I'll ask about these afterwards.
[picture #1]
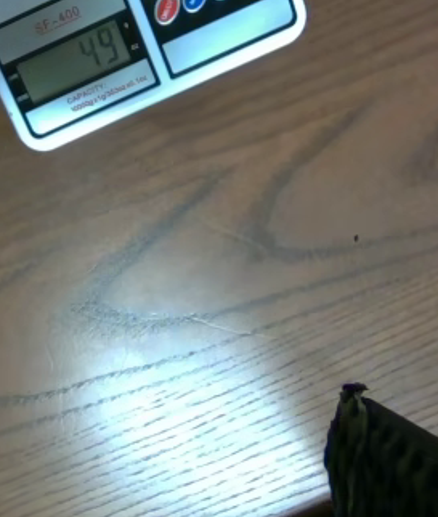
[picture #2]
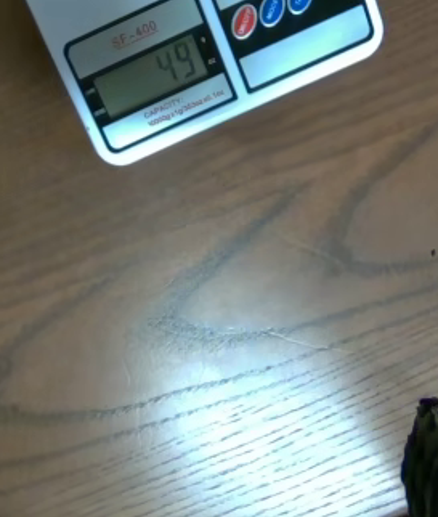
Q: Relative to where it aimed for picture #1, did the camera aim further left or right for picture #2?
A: left
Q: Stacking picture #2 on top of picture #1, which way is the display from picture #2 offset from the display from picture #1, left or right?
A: right
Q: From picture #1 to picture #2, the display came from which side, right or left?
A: left
